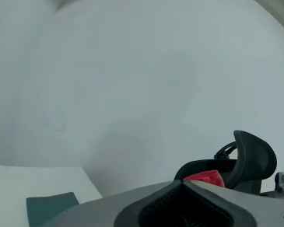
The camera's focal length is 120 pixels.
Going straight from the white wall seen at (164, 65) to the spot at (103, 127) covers 42.9 centimeters.
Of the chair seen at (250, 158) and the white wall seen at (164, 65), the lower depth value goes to the chair.
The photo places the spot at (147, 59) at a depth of 58.8 centimeters.
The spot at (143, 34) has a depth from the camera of 59.9 centimeters.
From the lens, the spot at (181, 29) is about 59.6 centimeters away.
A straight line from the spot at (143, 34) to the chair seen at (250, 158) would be 75.5 centimeters long.
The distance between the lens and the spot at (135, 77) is 58.3 centimeters.
